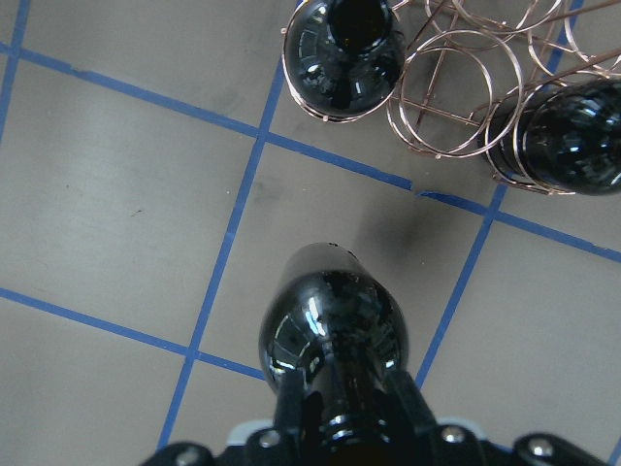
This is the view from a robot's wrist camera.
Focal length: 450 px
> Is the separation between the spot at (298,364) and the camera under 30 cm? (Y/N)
Y
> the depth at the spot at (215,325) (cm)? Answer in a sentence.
I'd say 47.0 cm.
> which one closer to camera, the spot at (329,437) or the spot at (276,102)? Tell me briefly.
The spot at (329,437), I think.
